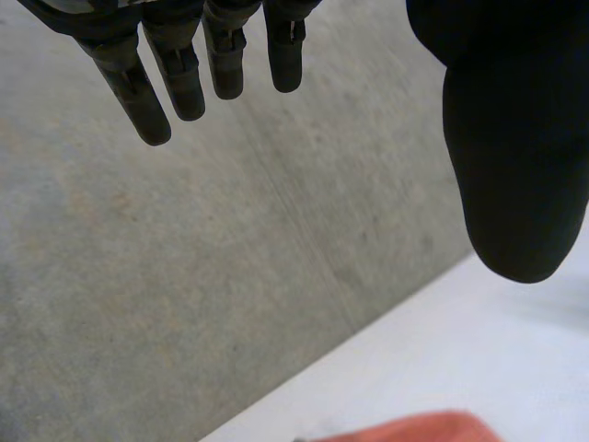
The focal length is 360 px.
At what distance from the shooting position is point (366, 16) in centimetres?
71.7

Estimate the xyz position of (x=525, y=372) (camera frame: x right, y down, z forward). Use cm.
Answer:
(23.8, 15.4, 37.1)

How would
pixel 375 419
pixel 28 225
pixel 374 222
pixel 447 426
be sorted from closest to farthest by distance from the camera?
pixel 447 426 → pixel 375 419 → pixel 28 225 → pixel 374 222

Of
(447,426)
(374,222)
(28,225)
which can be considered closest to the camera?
(447,426)

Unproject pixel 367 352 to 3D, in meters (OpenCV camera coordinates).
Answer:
(0.117, 0.209, 0.586)

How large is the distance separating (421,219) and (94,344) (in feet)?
2.058

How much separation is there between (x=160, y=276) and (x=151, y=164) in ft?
0.620

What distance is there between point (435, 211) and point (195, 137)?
48.6cm

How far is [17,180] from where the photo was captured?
1.825 feet

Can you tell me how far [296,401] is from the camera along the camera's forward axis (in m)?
0.552

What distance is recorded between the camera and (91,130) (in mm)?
585

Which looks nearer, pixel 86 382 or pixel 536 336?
pixel 536 336

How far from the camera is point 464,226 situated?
0.746 meters

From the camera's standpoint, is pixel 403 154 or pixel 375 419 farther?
pixel 403 154

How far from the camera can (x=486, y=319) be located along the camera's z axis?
1.631 ft

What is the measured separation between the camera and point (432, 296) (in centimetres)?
66.1

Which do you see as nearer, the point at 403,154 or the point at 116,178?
the point at 116,178

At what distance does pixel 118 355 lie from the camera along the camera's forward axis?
57.9 centimetres

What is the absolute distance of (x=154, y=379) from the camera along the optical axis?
59.0cm

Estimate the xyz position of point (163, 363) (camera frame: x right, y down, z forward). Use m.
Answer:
(-0.219, 0.231, 0.595)

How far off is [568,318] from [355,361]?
296 mm

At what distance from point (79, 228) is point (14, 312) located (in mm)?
156

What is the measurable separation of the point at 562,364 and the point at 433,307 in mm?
258
